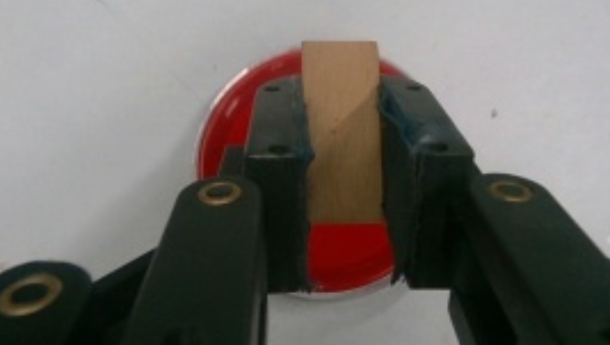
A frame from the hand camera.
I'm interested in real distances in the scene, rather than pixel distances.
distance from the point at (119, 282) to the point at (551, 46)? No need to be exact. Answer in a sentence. The distance of the point at (119, 282) from the point at (551, 46) is about 6 inches.
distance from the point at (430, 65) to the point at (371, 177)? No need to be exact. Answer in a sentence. The distance of the point at (430, 65) from the point at (371, 177) is about 3 inches.
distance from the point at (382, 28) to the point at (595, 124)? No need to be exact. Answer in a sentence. The distance of the point at (382, 28) from the point at (595, 124) is about 3 inches.
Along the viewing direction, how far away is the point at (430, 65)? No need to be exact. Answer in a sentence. Looking through the camera, the point at (430, 65) is about 7 inches away.
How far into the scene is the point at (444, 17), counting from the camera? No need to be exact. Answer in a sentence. The point at (444, 17) is at a depth of 7 inches.
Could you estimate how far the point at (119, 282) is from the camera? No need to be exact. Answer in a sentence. The range from the camera to the point at (119, 282) is 3 inches.
